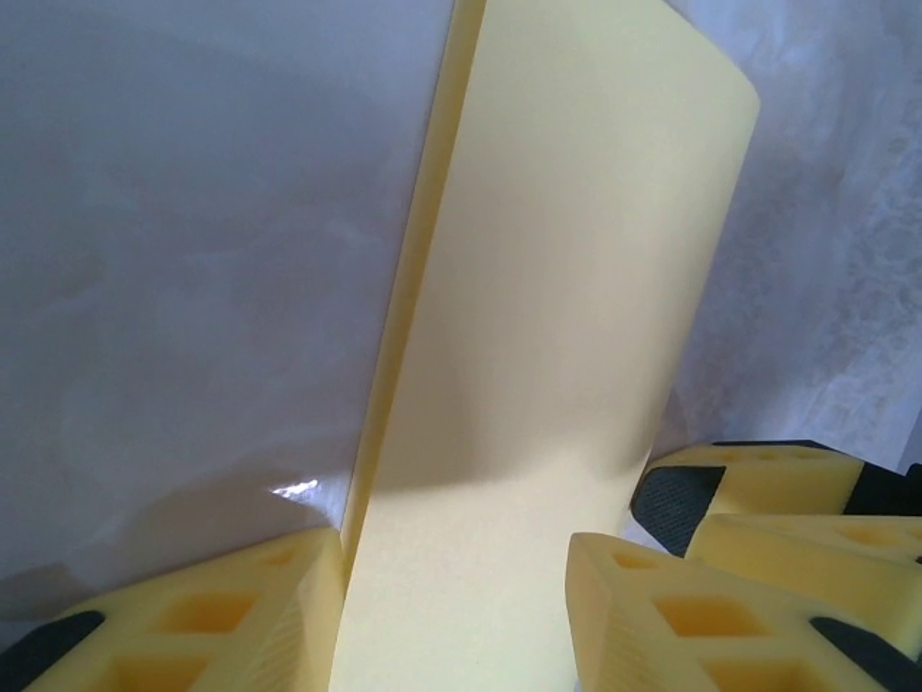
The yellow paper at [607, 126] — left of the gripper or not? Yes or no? no
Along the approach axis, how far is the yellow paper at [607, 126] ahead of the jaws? approx. 4.5cm
